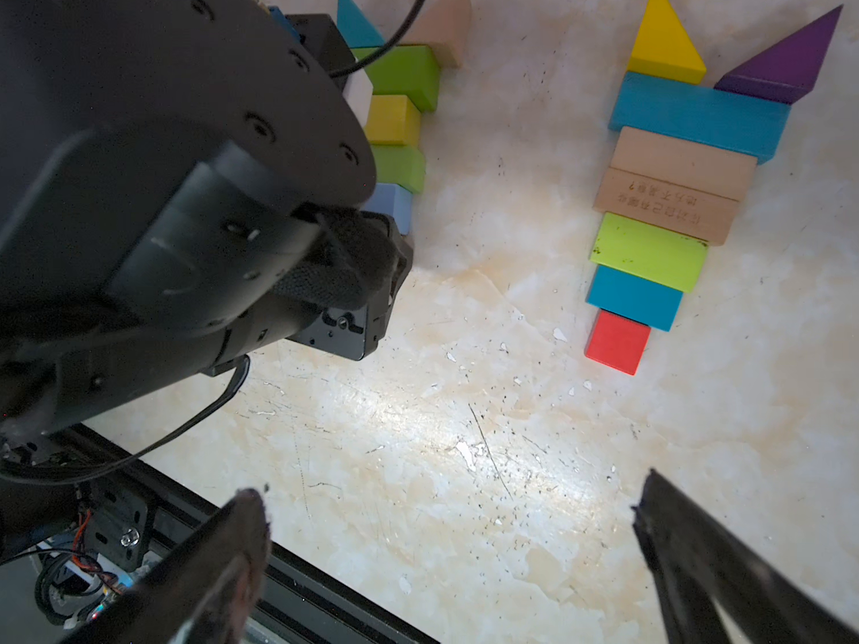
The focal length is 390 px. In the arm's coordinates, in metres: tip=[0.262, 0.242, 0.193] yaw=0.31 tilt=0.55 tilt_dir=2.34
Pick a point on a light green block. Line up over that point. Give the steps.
Light green block: pixel (644, 250)
Spot straight below the gripper: (524, 374)
Gap right in the picture ≈ 0.073 m
Gap up in the picture ≈ 0.077 m
Picture right, in the arm's axes = (cos(yaw), sin(yaw)) = (cos(0.31), sin(0.31)) = (0.952, 0.305)
Picture up, in the arm's axes = (-sin(yaw), cos(yaw)) = (-0.305, 0.952)
Move = gap right * picture right + gap up * picture up = 0.073 * (0.952, 0.305) + 0.077 * (-0.305, 0.952) = (0.046, 0.096) m
Goal = tip + move = (0.262, 0.242) + (0.046, 0.096) = (0.308, 0.338) m
Distance to move = sqrt(0.046^2 + 0.096^2) = 0.106 m
Lined up before the move (within 0.02 m)? 0.106 >= 0.02, so no
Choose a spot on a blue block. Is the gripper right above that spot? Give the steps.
Blue block: pixel (674, 109)
Spot straight below the gripper: (524, 374)
Gap right in the picture ≈ 0.089 m
Gap up in the picture ≈ 0.154 m
Picture right, in the arm's axes = (cos(yaw), sin(yaw)) = (cos(0.31), sin(0.31)) = (0.952, 0.305)
Picture up, in the arm's axes = (-sin(yaw), cos(yaw)) = (-0.305, 0.952)
Move = gap right * picture right + gap up * picture up = 0.089 * (0.952, 0.305) + 0.154 * (-0.305, 0.952) = (0.038, 0.174) m
Goal = tip + move = (0.262, 0.242) + (0.038, 0.174) = (0.300, 0.416) m
Distance to move = sqrt(0.038^2 + 0.174^2) = 0.178 m
Lined up (within 0.02 m)? 0.178 >= 0.02, so no
